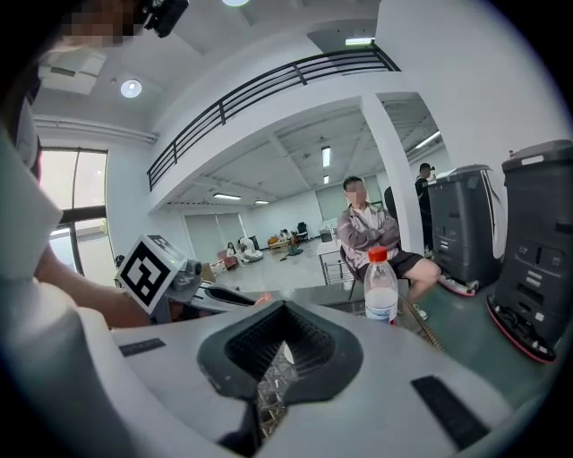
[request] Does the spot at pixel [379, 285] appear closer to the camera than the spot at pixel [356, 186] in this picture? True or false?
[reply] True
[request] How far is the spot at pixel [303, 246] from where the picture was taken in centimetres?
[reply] 531 centimetres
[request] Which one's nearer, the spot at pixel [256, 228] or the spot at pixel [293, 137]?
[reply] The spot at pixel [293, 137]
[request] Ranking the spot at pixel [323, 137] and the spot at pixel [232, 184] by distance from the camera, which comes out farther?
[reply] The spot at pixel [232, 184]
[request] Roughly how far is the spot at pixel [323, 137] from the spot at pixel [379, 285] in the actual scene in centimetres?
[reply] 315 centimetres
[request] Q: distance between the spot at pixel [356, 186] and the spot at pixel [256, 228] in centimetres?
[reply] 520 centimetres
